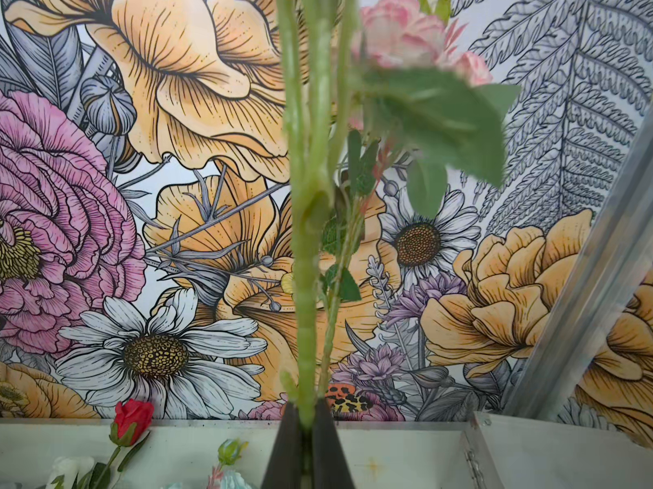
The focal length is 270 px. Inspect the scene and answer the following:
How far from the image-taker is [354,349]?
0.408 meters

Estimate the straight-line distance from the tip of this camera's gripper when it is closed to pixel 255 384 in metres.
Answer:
0.386

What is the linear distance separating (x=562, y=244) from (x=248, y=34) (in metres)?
0.410

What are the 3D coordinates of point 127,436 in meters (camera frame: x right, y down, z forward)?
(-0.300, 0.269, 0.378)

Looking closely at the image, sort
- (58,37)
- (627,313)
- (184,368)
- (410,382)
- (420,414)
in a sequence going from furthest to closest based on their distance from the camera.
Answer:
(420,414), (410,382), (184,368), (627,313), (58,37)

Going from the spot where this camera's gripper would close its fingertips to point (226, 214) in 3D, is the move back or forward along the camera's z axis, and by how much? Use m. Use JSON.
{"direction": "forward", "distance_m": 0.222}

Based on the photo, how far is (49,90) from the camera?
0.831 ft

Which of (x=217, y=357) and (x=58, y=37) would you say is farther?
(x=217, y=357)

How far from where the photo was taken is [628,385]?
0.335m

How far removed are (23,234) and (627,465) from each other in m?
0.679

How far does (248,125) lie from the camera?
11.05 inches

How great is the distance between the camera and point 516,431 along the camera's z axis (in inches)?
11.42

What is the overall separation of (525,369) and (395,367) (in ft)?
0.647

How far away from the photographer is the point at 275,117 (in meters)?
0.279

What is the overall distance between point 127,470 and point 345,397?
341mm

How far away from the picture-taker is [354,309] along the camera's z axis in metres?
0.379

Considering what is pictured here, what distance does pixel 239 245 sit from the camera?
33.1 centimetres

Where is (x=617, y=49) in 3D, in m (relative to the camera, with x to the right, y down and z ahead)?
(0.257, -0.162, 0.274)

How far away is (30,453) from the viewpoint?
37.6 cm

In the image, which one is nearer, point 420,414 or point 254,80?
point 254,80

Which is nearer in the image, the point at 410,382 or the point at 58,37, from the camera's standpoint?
the point at 58,37

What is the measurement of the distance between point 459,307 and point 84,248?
19.48 inches

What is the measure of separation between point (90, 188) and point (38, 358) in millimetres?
302

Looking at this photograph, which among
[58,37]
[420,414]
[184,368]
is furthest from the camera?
[420,414]

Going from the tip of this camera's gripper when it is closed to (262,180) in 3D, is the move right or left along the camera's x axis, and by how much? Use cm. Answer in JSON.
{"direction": "left", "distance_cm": 6.5}

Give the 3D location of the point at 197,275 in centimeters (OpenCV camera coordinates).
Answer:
(-16.9, 3.8, 34.2)

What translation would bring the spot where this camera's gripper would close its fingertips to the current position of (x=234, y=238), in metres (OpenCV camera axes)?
(-0.106, -0.061, 0.234)
